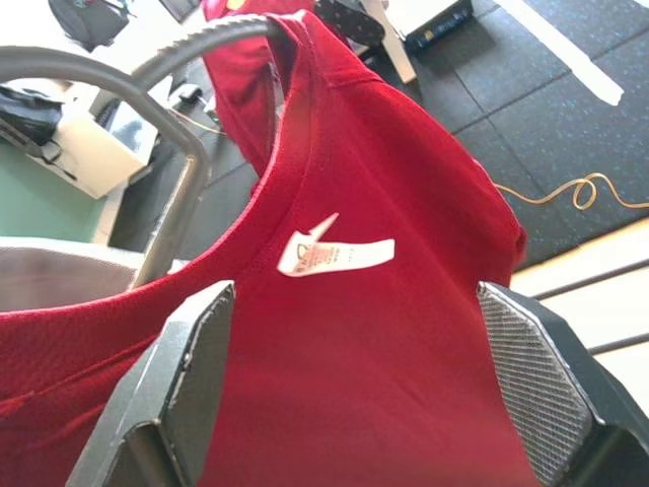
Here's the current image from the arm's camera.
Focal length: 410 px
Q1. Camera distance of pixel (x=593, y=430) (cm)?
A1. 6.7 cm

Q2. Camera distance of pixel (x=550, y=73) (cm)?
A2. 97.9 cm

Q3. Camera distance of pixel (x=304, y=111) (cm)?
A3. 18.5 cm

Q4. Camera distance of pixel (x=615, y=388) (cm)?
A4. 6.9 cm

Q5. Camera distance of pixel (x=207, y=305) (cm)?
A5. 9.1 cm

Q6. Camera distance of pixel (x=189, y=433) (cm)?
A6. 7.5 cm

